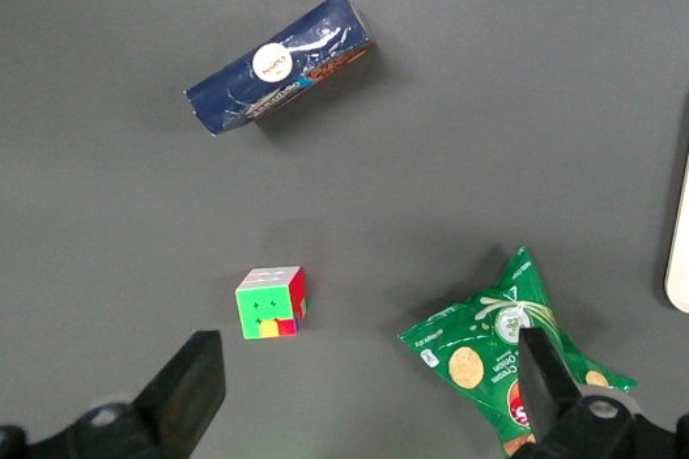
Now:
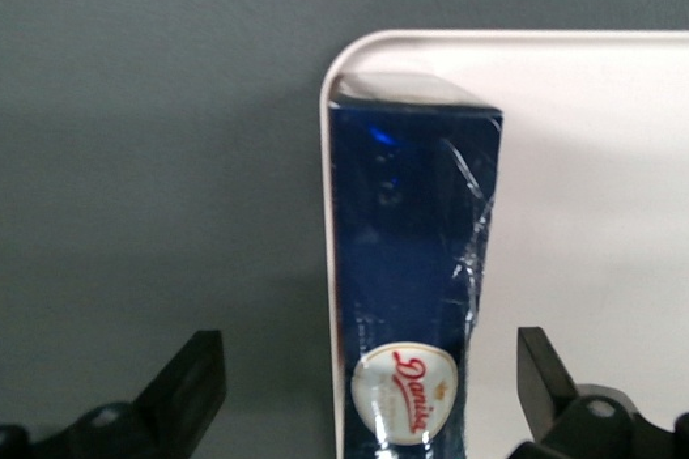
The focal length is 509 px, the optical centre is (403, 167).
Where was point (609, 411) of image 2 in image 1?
on the gripper
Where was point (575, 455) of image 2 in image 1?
on the gripper
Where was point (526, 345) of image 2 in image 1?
on the gripper
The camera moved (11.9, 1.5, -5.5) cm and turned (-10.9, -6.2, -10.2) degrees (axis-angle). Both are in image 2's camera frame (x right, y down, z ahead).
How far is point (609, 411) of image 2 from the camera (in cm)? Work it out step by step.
Same point in image 1: it moves with the camera, so can't triangulate
Estimated depth ~ 10.1 cm
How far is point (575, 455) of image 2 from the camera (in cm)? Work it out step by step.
Same point in image 1: it moves with the camera, so can't triangulate
Estimated depth ~ 8.8 cm
